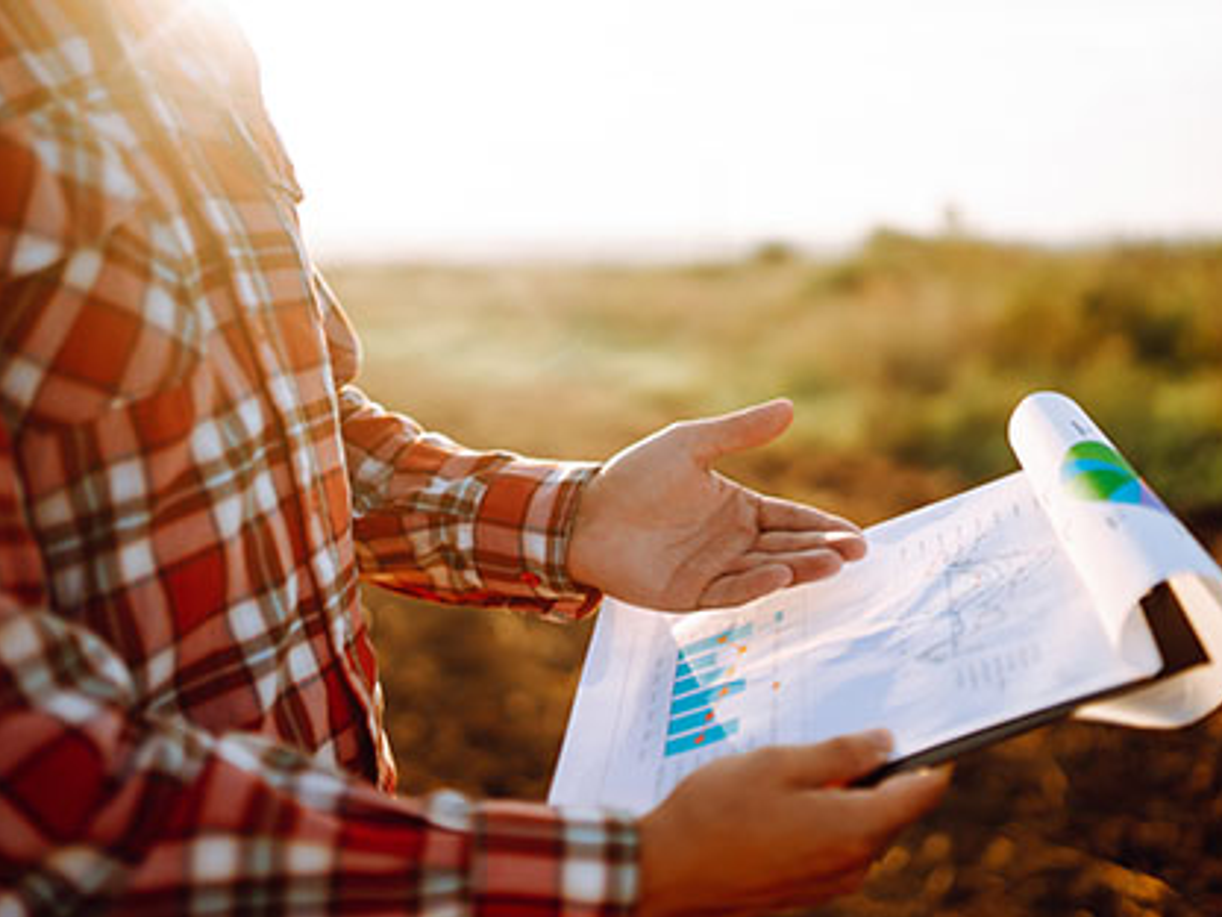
What's the distance from my viewpoint to the shirt cuff @ (533, 536)? 68.7 cm
longest dimension the paper document @ (926, 630) 32.5 cm
Guess how far the paper document @ (926, 630) is from the lens. 60.1 cm
